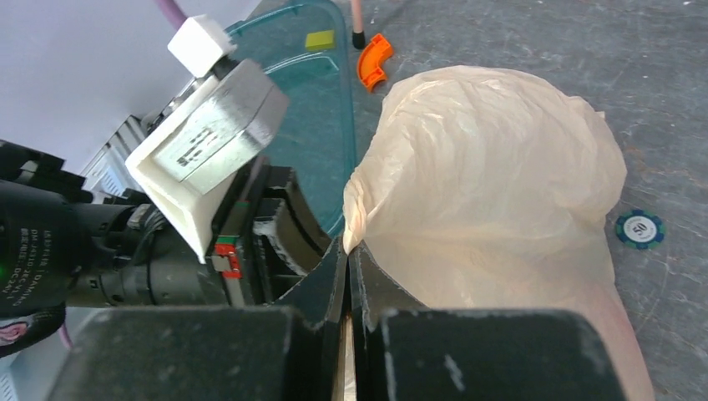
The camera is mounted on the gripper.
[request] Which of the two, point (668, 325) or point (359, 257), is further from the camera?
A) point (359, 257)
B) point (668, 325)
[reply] B) point (668, 325)
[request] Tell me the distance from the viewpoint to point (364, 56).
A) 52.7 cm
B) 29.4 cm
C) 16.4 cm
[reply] A) 52.7 cm
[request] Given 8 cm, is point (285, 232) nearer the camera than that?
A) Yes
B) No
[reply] B) No
